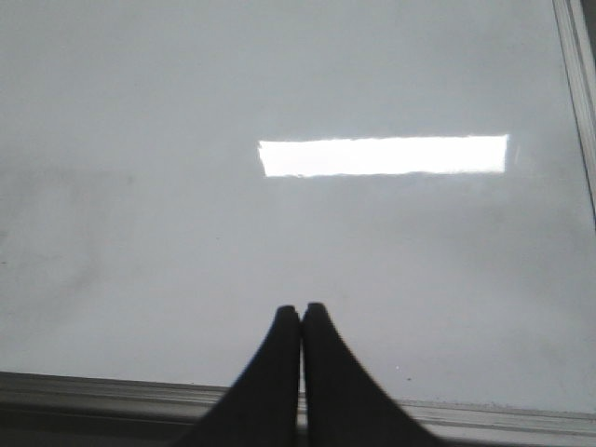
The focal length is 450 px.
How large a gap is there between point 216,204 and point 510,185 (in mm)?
195

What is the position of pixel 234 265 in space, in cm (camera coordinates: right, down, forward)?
(-4.4, 3.4, 29.7)

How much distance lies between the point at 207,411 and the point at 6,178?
228 millimetres

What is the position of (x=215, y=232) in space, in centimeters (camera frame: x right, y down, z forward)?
(-5.8, 1.2, 30.6)

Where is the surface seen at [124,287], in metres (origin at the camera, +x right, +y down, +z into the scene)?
(-0.116, 0.048, 0.300)

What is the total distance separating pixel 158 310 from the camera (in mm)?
292

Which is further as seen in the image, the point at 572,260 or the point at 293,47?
the point at 293,47

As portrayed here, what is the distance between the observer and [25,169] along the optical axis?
0.340 m

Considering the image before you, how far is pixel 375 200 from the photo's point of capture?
0.303 meters

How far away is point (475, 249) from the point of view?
0.285 m

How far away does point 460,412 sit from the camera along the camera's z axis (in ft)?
0.833

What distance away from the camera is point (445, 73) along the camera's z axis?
32.9cm

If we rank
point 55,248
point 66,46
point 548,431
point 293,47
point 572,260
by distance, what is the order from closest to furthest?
point 548,431
point 572,260
point 55,248
point 293,47
point 66,46

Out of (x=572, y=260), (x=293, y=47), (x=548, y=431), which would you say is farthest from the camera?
(x=293, y=47)

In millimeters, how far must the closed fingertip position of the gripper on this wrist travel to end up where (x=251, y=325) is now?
172

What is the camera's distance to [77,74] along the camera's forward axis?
0.363 meters

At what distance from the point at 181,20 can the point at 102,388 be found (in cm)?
27.8

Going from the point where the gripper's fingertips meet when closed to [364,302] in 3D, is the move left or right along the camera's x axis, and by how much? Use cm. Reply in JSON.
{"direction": "right", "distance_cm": 3.8}

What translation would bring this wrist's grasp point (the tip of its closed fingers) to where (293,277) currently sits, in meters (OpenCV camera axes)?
(-0.006, 0.009, 0.173)

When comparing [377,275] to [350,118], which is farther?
[350,118]

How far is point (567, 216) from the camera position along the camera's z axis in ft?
0.938

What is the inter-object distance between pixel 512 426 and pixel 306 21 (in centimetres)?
30.5

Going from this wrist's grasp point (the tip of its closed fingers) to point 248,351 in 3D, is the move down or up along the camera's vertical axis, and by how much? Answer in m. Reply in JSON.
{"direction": "down", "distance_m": 0.052}

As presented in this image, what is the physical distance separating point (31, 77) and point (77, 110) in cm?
5.6

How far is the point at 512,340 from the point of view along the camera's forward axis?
10.43 inches

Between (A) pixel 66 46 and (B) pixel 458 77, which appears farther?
(A) pixel 66 46

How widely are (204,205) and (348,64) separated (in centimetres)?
14.8
